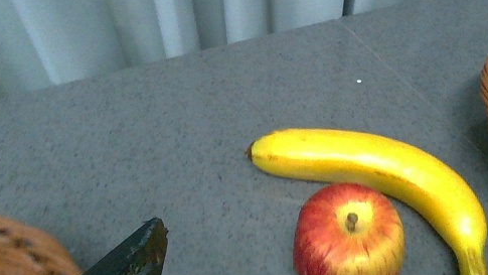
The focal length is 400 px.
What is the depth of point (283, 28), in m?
0.530
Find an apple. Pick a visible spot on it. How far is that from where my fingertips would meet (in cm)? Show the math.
Where the fingertips would meet: at (325, 224), depth ≈ 10.2 cm
Apple: at (349, 235), depth ≈ 22.6 cm
Forward = object depth - fingertip depth = 22.6 - 10.2 = 12.4 cm
Right of the fingertips ≈ 2.4 cm
Down from the fingertips ≈ 3.2 cm
Distance = √(forward² + right² + down²) = √(12.4² + 2.4² + 3.2²) = 13.0 cm
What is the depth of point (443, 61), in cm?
45.9
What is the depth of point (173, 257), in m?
0.277
